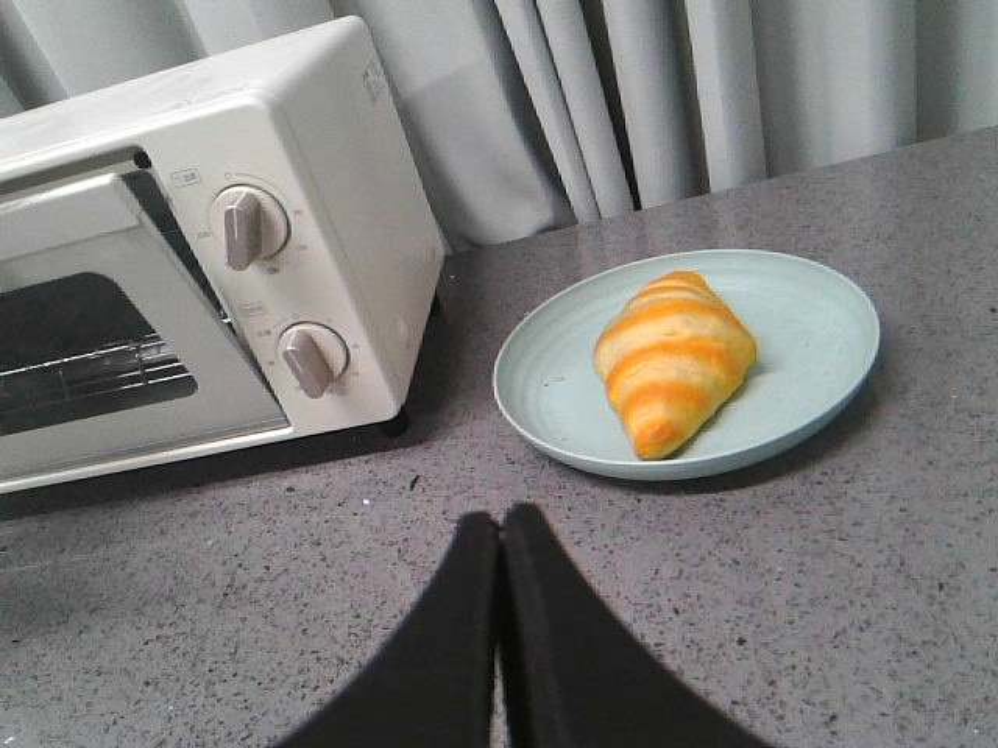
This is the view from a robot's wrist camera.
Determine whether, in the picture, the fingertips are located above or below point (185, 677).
above
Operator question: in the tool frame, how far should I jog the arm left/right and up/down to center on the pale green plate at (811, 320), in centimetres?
17.1 cm right / 5.7 cm down
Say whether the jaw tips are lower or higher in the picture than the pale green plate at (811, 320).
lower
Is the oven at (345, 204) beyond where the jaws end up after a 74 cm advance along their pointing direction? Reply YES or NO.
NO
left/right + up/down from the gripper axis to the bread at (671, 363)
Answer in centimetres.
8.3 cm right / 6.2 cm down
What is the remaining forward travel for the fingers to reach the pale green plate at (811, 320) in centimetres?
29.9 cm
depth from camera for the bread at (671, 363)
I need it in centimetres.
36.9 cm
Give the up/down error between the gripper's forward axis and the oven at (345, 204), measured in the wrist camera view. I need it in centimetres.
0.5 cm up
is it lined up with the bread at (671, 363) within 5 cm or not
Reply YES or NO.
NO
